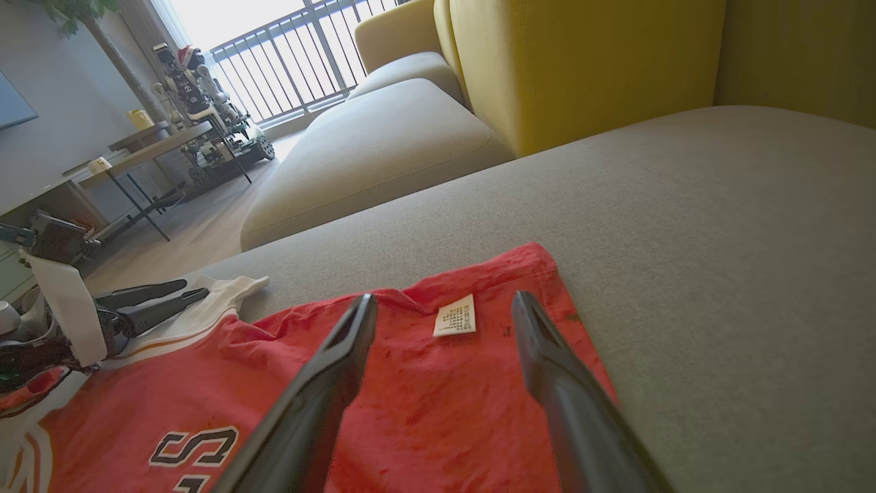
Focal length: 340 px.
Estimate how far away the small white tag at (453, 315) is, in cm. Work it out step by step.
Real size: about 2.3 cm
Edge pixels: (437, 318), (473, 313)
Size in pixels = sqrt((473 - 437)^2 + (318 - 313)^2) = 36 px
Distance from the camera = focal length * real size / size in pixels = 340 * 2.3 / 36 = 21.7 cm
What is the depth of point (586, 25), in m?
0.462
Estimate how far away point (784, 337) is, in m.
0.156
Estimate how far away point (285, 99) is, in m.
3.431
